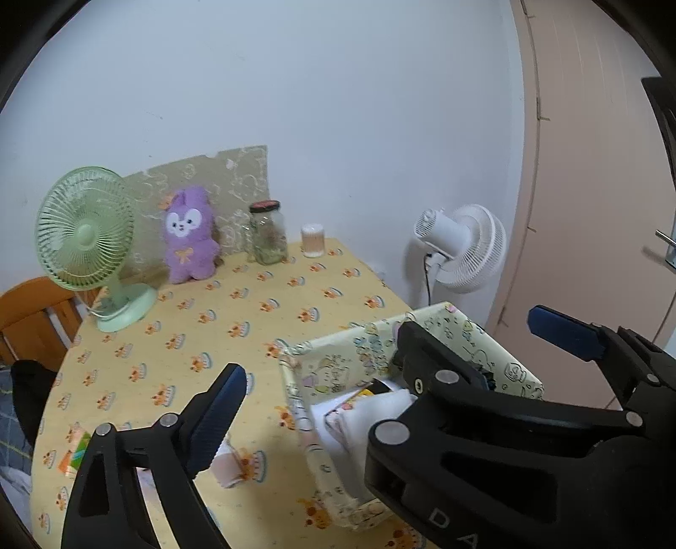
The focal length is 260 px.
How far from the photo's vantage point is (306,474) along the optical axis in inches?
8.27

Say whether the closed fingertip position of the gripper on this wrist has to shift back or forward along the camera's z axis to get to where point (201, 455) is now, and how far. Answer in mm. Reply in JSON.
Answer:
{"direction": "back", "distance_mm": 64}

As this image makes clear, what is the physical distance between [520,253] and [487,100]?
0.698 metres

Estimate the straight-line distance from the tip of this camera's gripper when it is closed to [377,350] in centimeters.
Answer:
13.8

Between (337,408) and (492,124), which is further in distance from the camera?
(492,124)

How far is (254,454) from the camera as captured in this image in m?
0.225

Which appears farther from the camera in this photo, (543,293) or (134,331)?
(543,293)

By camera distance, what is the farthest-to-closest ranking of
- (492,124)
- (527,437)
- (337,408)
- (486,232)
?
1. (492,124)
2. (486,232)
3. (337,408)
4. (527,437)

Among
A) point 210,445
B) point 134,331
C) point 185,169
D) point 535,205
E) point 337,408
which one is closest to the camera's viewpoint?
point 210,445

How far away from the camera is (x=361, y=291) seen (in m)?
0.491

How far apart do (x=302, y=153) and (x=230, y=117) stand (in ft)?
0.711

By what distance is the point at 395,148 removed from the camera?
2.227 feet

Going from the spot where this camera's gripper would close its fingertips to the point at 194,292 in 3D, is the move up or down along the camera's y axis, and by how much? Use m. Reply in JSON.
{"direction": "up", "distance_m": 0.041}

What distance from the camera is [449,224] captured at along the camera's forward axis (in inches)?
26.38

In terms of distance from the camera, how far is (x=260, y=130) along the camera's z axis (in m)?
0.528

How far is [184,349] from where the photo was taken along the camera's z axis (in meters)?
0.353

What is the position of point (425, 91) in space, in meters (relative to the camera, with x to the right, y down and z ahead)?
(0.265, -0.643, 0.598)

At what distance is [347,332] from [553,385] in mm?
1270

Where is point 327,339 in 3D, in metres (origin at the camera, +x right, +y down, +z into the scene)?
(-0.012, 0.040, 0.236)

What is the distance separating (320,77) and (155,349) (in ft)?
2.357

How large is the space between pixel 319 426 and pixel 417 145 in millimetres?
801

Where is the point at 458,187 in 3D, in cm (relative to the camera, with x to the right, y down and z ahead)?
(43.4, -39.8, 83.2)

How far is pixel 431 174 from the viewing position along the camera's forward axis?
767mm

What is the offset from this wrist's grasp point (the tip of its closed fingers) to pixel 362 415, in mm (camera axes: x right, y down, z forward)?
(19, 69, 77)

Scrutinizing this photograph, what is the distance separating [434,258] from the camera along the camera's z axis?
74.0 cm

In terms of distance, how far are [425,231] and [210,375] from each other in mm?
624

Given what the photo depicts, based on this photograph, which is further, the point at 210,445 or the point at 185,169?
the point at 185,169
